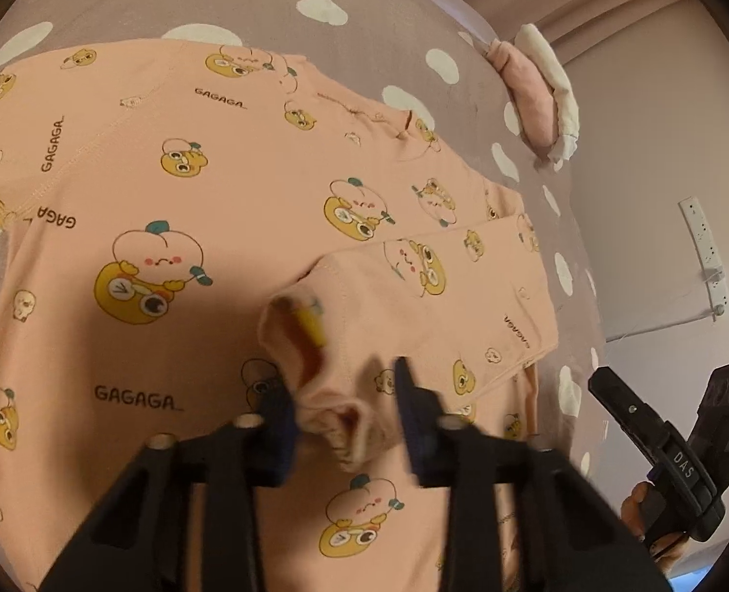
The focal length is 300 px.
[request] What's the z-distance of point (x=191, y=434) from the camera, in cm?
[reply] About 8.6 cm
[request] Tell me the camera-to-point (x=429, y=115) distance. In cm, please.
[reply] About 27.6 cm
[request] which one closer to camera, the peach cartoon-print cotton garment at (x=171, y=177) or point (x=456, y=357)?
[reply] The peach cartoon-print cotton garment at (x=171, y=177)
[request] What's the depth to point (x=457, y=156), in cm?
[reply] About 25.7 cm
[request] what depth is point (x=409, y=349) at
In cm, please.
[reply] About 15.6 cm
